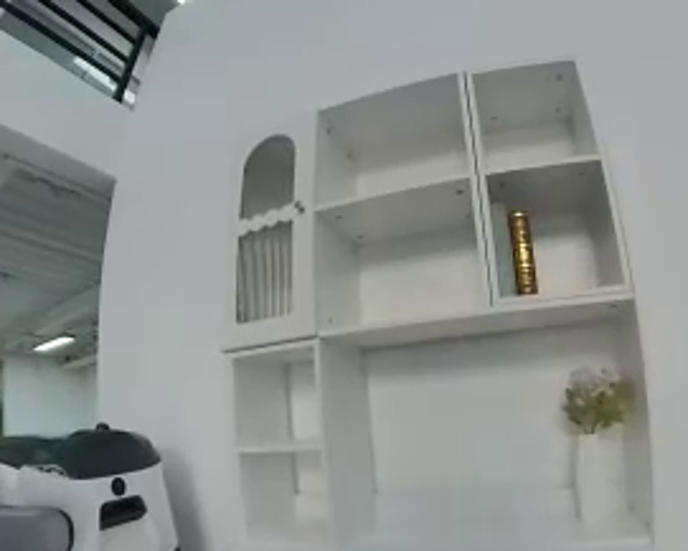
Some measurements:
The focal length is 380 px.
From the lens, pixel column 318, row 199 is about 102.9 centimeters away.
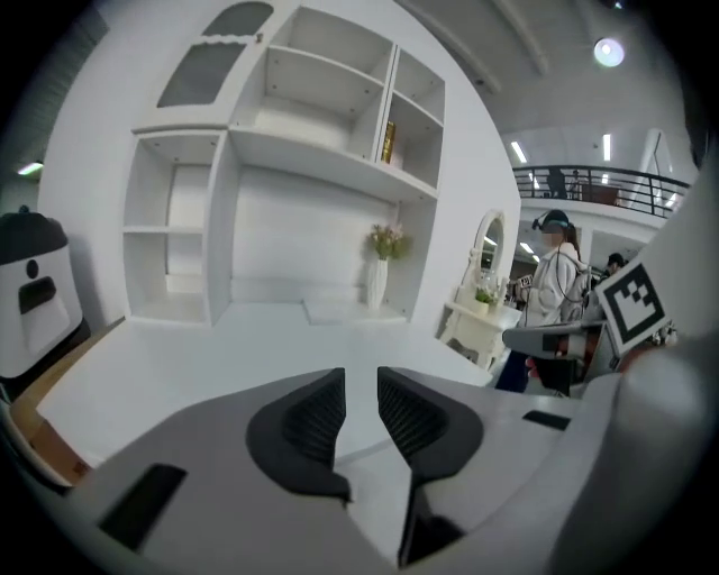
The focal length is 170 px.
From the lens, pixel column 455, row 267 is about 113.4 centimeters away.
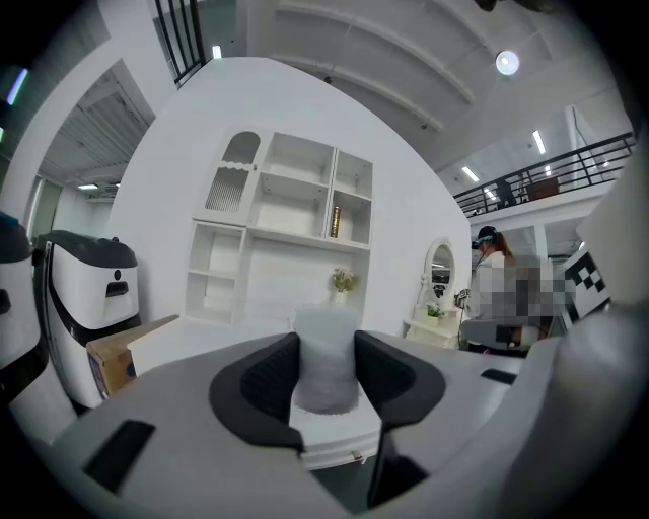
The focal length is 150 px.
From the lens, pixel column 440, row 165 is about 354.6 centimeters away.
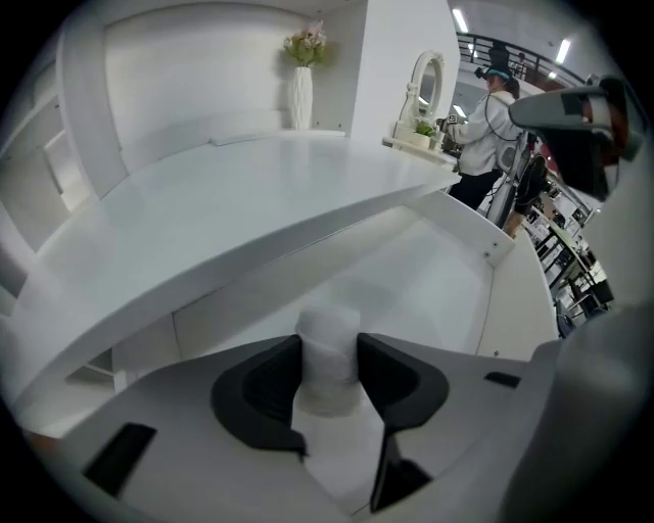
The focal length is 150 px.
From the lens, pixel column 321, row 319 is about 9.6 centimeters away.
